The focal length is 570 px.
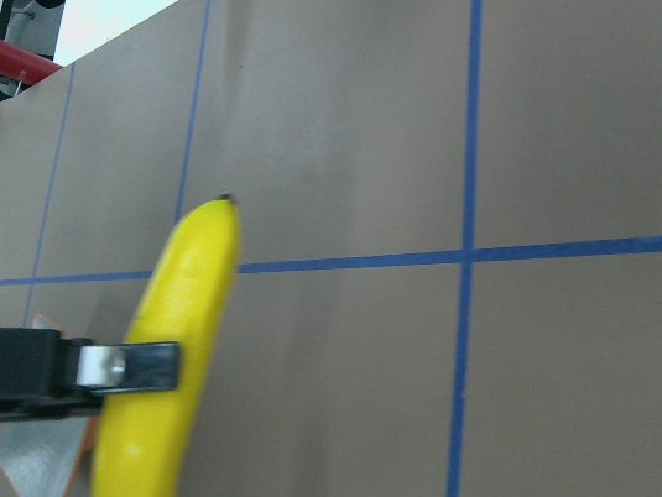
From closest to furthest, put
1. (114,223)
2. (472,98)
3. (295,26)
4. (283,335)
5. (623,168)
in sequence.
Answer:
(623,168) → (472,98) → (283,335) → (295,26) → (114,223)

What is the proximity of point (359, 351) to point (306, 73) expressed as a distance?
11.04 inches

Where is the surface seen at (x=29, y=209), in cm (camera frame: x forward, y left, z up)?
(89.7, 47.5, 6.1)

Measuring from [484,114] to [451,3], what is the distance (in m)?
0.11

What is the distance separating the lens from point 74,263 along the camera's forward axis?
30.58 inches

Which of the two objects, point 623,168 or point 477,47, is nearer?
point 623,168

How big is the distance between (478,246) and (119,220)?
488 millimetres

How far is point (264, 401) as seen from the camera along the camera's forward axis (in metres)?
0.52

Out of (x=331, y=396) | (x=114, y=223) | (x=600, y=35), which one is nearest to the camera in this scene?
(x=600, y=35)

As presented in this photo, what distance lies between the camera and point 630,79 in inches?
14.72

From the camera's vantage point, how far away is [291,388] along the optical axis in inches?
19.75

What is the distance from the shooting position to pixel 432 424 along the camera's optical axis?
1.360ft

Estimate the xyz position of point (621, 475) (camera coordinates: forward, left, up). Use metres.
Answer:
(0.336, -0.171, -0.133)

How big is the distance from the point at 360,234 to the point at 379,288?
5.2 centimetres

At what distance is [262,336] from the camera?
53.4 centimetres

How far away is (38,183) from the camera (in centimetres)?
89.4

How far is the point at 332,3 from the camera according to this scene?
22.01 inches

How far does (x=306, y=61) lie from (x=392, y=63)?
0.11 meters

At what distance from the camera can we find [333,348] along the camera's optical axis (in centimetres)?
48.2

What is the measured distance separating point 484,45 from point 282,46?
0.757 feet

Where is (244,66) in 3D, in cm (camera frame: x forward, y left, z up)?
(62.6, 9.5, 20.1)

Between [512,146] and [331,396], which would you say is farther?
[331,396]
